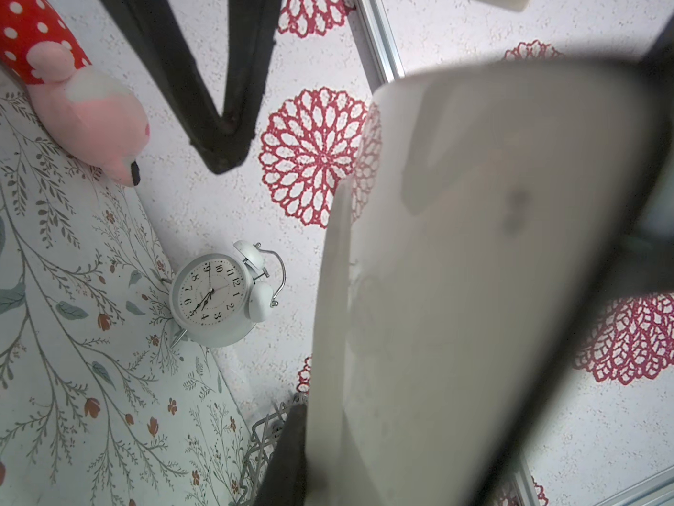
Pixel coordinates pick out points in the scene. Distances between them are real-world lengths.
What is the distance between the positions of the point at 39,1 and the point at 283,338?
485 mm

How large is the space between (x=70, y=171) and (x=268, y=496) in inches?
15.61

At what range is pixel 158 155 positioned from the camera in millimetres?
487

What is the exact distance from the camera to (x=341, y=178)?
0.528 meters

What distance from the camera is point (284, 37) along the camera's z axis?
0.482 m

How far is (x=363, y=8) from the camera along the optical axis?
1.507 feet

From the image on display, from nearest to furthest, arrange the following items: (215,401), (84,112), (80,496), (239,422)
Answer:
(80,496) < (84,112) < (215,401) < (239,422)

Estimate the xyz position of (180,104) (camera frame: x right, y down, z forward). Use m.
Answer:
(-0.042, -0.038, 0.085)

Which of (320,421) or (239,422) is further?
(239,422)

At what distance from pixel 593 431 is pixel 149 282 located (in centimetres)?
84.4

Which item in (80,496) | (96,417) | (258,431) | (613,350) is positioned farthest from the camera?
(613,350)

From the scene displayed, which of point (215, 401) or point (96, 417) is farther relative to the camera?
point (215, 401)

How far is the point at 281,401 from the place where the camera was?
583 millimetres

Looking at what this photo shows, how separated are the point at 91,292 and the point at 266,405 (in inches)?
14.59

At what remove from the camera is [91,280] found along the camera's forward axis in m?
0.304

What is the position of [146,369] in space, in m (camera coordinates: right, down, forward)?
(-0.199, 0.113, 0.336)

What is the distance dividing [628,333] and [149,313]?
2.701ft

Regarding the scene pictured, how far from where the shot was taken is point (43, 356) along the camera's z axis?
0.762ft

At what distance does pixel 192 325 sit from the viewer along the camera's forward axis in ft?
1.291

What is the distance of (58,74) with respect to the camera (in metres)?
0.277

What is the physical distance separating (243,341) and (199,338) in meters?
0.160

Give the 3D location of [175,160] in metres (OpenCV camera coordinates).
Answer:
(-0.251, -0.135, 0.491)

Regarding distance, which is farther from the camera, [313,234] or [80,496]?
[313,234]
